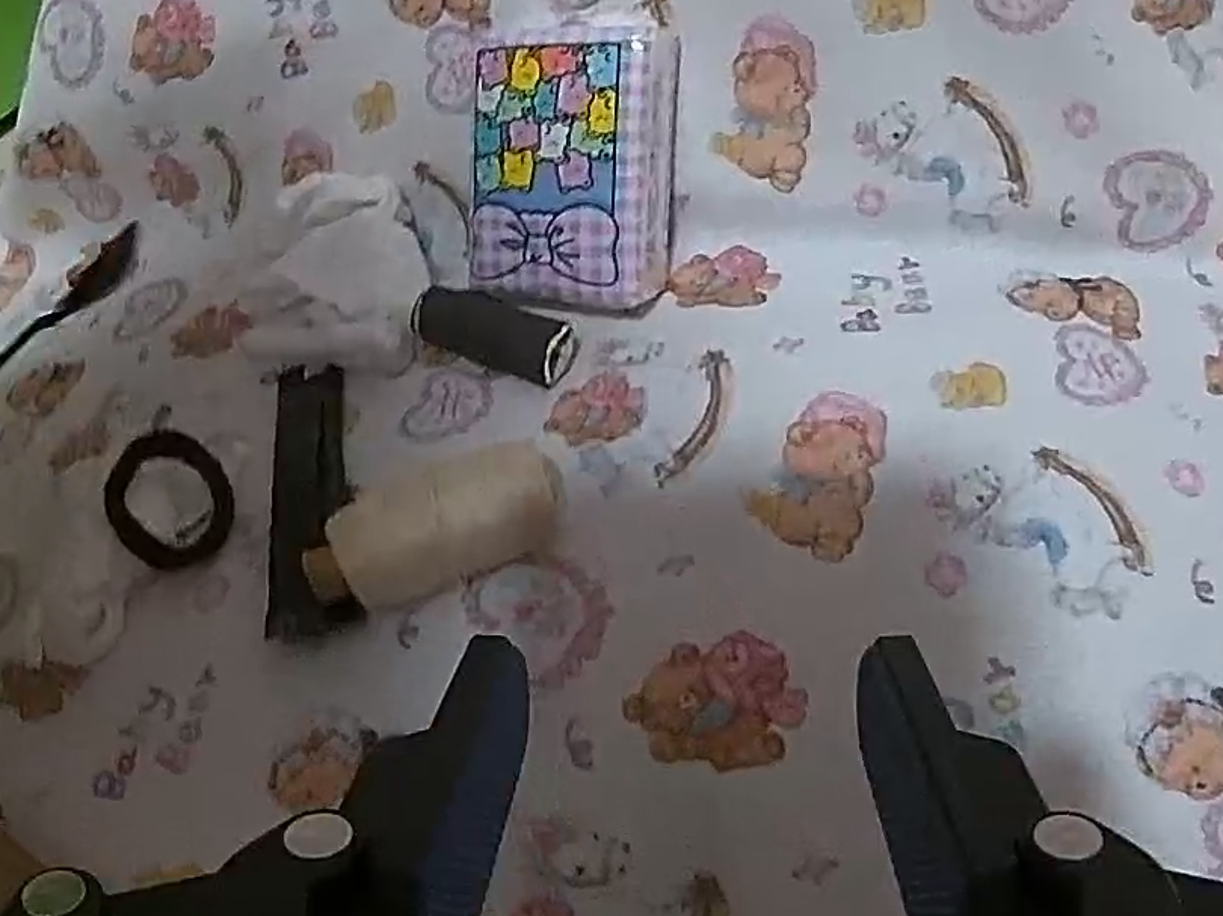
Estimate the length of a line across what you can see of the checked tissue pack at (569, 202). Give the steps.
Physical span ≈ 7.7 cm
Opposite edges: (567, 309), (575, 17)
Span in pixels = √((575 − 567)² + (309 − 17)²) = 292 px
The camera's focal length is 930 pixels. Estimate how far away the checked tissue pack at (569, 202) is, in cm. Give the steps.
Depth = focal length × physical span ÷ span in pixels = 930 × 7.7 ÷ 292 = 24.5 cm
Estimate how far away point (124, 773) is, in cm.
16.3
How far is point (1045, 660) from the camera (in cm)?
16.4
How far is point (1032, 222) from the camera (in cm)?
24.2
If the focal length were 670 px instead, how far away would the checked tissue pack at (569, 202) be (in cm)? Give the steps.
Depth = focal length × physical span ÷ span in pixels = 670 × 7.7 ÷ 292 = 17.7 cm
